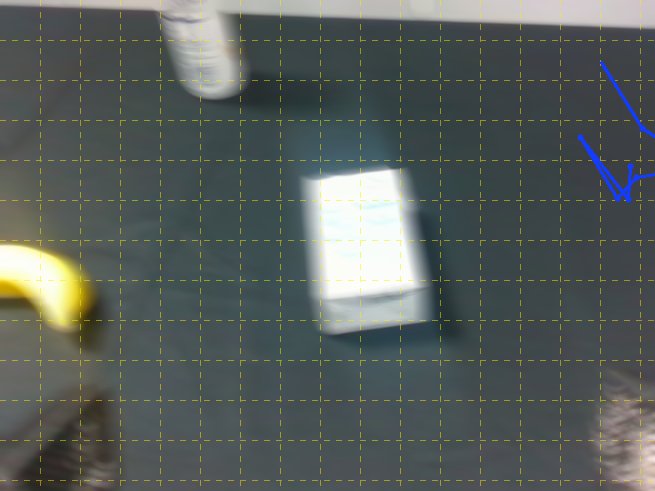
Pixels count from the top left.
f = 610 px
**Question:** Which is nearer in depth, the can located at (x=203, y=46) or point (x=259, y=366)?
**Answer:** Point (x=259, y=366).

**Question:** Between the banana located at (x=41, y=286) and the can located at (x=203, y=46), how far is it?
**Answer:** About 0.236 m.

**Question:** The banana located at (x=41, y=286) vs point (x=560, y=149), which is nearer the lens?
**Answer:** The banana located at (x=41, y=286).

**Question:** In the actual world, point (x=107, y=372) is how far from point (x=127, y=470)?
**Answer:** About 0.069 m.

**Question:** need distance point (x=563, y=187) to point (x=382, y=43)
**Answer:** About 0.246 m.

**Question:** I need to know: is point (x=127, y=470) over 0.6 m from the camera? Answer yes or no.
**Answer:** No.

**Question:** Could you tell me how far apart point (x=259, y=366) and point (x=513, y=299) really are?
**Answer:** About 0.177 m.

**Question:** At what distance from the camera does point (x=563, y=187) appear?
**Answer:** About 0.482 m.

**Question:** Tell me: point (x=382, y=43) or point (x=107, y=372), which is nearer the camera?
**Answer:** Point (x=107, y=372).

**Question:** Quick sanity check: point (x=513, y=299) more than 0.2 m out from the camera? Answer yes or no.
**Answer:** Yes.

